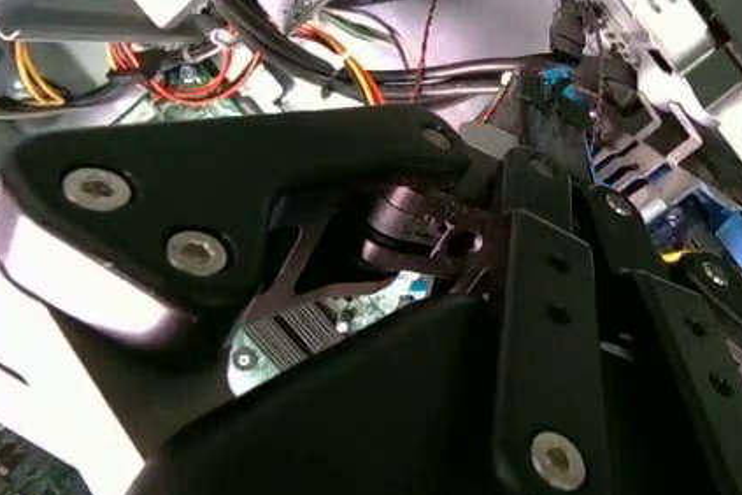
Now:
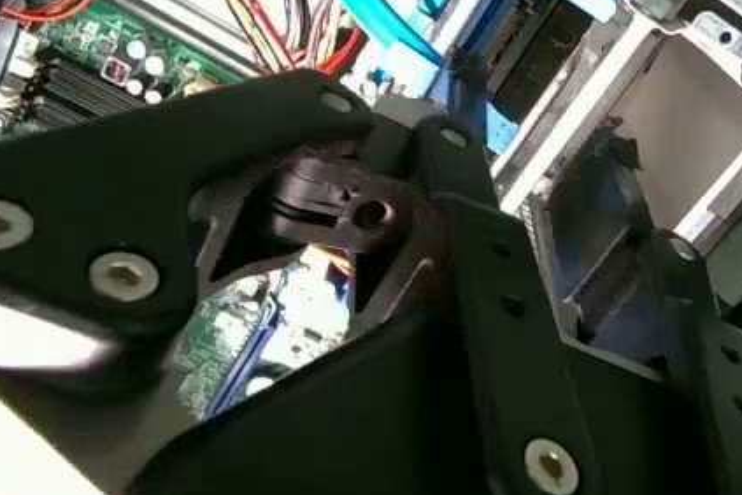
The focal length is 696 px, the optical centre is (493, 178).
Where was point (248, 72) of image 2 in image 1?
hidden
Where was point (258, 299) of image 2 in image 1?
hidden
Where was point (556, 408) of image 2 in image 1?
on the gripper
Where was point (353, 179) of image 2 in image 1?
moved
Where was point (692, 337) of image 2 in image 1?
on the gripper
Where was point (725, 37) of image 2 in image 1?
out of view
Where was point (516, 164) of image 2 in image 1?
hidden
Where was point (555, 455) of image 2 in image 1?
on the gripper
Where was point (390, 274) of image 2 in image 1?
on the gripper
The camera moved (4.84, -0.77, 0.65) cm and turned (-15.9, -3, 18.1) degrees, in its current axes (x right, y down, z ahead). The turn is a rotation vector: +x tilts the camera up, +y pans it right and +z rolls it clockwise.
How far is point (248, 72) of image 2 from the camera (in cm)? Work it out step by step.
Match in image 1: hidden, so can't triangulate
Depth ~ 32.9 cm
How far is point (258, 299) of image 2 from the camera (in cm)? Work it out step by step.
Match in image 1: hidden, so can't triangulate
Depth ~ 37.9 cm
